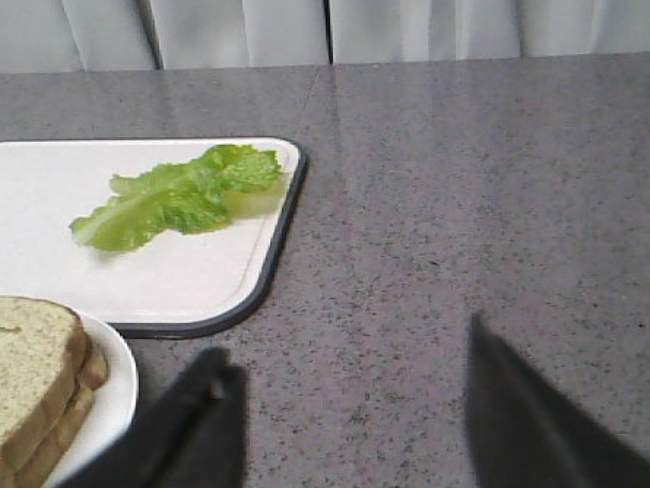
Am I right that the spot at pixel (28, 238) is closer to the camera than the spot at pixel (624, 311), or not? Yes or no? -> No.
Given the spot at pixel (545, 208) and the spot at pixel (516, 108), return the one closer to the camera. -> The spot at pixel (545, 208).
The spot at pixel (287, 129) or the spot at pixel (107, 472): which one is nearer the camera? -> The spot at pixel (107, 472).
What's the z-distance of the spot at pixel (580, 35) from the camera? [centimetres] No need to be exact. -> 73 centimetres.
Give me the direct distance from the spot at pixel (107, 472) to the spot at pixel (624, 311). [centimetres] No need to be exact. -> 39 centimetres.
